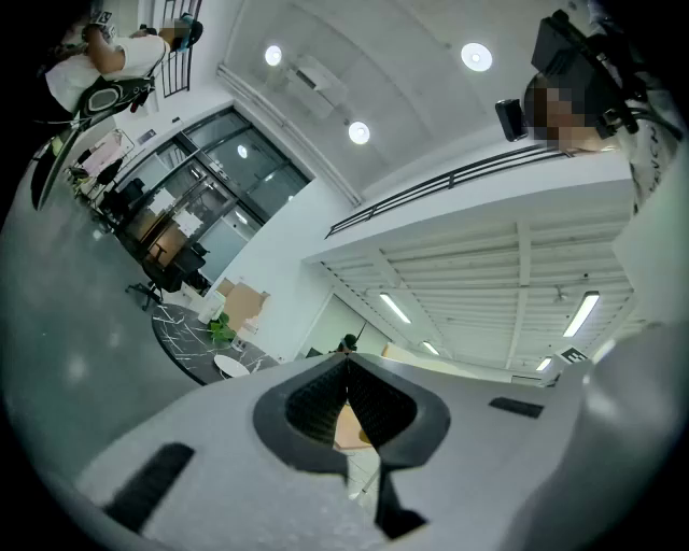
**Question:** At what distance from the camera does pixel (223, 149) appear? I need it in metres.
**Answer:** 2.923

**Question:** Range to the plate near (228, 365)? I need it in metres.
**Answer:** 0.489

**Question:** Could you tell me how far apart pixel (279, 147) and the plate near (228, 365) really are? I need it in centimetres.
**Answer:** 525.9

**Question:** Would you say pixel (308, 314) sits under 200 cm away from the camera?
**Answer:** No.

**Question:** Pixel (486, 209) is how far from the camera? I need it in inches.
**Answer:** 41.7

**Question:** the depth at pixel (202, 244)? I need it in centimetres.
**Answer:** 281.8

